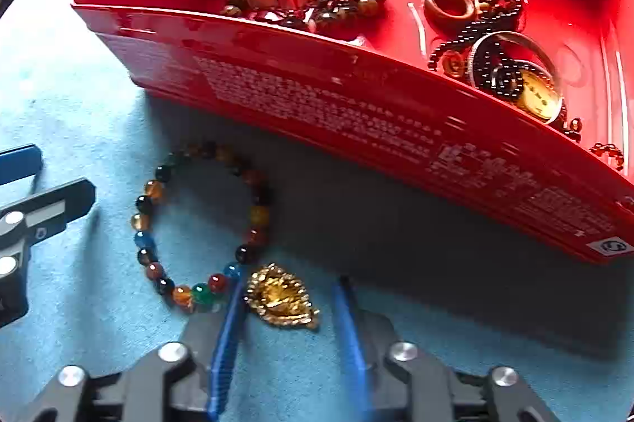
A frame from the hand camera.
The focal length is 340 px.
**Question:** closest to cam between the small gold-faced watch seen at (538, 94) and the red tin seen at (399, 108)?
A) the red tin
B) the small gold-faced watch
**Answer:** A) the red tin

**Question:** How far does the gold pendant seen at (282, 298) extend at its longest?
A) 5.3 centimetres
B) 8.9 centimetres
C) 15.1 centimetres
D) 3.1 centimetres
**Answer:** D) 3.1 centimetres

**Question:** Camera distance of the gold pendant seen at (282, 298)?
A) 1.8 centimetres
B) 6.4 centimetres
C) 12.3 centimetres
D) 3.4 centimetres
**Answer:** C) 12.3 centimetres

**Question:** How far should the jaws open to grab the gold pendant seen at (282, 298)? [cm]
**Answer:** 2.1 centimetres

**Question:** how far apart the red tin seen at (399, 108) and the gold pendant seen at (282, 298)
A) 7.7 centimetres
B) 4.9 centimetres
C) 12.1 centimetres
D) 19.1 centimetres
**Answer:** A) 7.7 centimetres

